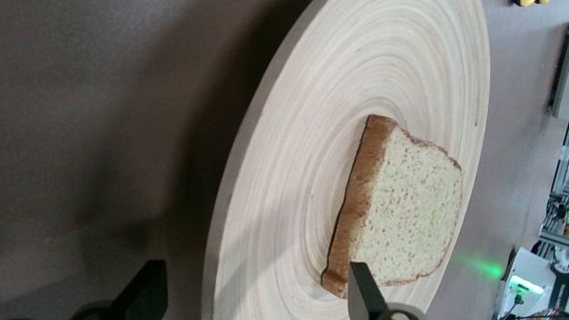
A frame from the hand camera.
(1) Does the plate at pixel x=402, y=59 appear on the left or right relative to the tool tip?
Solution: The plate at pixel x=402, y=59? right.
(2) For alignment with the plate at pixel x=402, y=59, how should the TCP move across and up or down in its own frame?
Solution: Shift 3.6in right and 4.5in up.
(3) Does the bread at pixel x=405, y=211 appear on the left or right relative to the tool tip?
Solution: The bread at pixel x=405, y=211? right.
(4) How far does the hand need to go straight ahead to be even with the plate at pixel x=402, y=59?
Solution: Around 3.4in forward.
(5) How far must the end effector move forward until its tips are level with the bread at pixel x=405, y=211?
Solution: 4.1in in the pointing direction.
